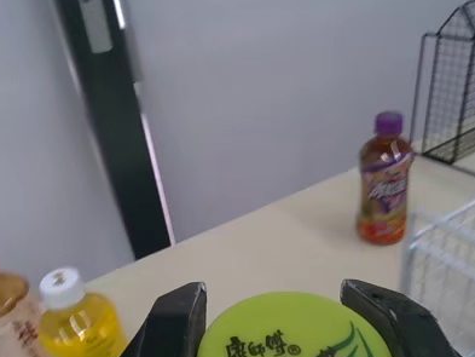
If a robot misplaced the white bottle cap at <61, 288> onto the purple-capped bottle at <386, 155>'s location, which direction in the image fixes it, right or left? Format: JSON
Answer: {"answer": "left"}
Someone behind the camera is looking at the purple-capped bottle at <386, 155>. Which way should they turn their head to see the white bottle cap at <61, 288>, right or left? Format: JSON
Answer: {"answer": "left"}
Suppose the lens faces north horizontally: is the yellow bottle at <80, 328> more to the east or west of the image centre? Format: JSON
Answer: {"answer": "west"}
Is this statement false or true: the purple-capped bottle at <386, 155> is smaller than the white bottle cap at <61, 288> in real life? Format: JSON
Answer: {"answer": "false"}
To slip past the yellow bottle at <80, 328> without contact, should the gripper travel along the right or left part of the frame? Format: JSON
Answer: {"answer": "right"}
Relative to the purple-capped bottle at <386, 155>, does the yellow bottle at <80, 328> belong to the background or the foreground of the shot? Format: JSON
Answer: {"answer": "the foreground"}
